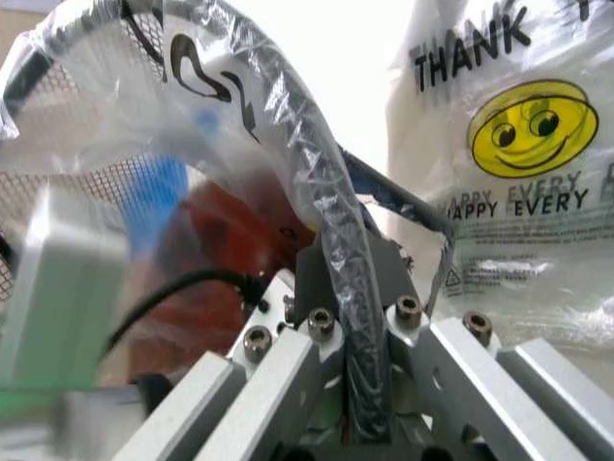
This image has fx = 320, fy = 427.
Measured from the camera, the yellow smiley at (x=525, y=127) is 32 cm away.
distance from the point at (x=497, y=34) to the yellow smiley at (x=525, y=127) is roughly 8 cm
Between the point at (x=451, y=409) and the point at (x=338, y=40), the greater distance from the camera belongs to the point at (x=338, y=40).
Of the point at (x=429, y=106) and the point at (x=15, y=88), the camera is farther from the point at (x=429, y=106).
